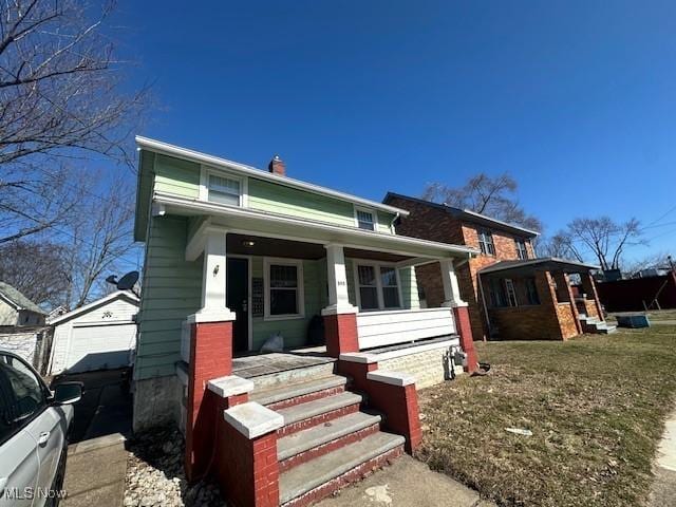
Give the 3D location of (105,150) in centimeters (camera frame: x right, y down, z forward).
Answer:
(-503, -222, 598)

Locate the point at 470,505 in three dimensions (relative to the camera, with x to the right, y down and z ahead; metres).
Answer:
(1.25, 2.37, 2.61)

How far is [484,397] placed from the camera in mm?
5359

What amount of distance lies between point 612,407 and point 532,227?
26494 millimetres

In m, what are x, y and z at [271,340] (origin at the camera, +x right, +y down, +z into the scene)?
(-1.54, 2.03, 6.45)

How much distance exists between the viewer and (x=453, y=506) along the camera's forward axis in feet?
8.52

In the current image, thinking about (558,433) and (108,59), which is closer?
(558,433)

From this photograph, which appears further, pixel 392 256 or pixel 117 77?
pixel 392 256

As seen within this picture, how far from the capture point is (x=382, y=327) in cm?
595

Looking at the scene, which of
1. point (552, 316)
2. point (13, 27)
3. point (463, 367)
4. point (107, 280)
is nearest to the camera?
point (13, 27)

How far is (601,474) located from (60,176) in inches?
430

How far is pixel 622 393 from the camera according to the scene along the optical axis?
5.30 metres

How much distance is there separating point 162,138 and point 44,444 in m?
6.27

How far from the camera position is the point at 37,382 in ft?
8.99

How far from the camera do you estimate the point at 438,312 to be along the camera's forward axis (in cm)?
726

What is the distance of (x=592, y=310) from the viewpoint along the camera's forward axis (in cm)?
1507

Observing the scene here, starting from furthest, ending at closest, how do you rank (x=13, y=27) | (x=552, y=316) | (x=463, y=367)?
1. (x=552, y=316)
2. (x=463, y=367)
3. (x=13, y=27)

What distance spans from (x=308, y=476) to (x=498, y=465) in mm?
2143

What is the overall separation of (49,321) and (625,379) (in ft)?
69.0

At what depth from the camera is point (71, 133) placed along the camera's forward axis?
5.67 m

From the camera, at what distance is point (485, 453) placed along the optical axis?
3404 millimetres

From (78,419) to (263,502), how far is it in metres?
5.78
